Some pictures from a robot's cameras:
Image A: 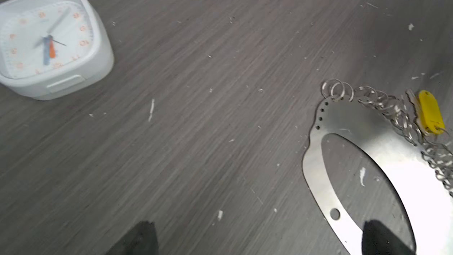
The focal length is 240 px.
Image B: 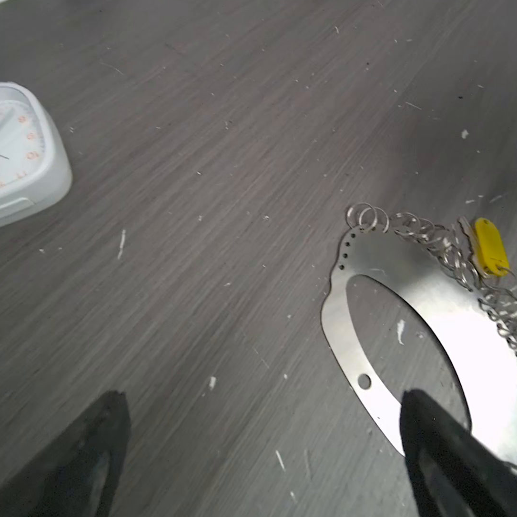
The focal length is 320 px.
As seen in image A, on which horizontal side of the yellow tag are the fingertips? left
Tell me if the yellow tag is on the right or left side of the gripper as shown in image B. right
